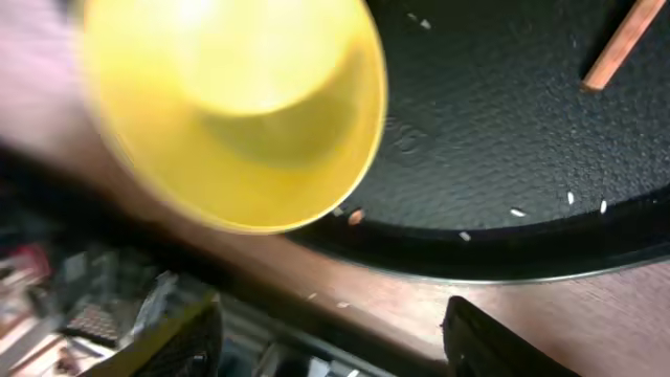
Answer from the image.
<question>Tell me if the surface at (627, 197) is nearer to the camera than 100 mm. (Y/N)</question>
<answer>N</answer>
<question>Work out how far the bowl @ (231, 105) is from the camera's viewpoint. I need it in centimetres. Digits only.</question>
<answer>19</answer>
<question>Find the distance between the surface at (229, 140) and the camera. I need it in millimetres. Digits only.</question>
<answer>191</answer>
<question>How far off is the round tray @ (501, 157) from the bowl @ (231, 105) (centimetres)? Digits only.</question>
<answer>14</answer>
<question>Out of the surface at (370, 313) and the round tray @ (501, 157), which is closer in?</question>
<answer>round tray @ (501, 157)</answer>
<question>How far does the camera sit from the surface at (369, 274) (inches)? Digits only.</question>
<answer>9</answer>
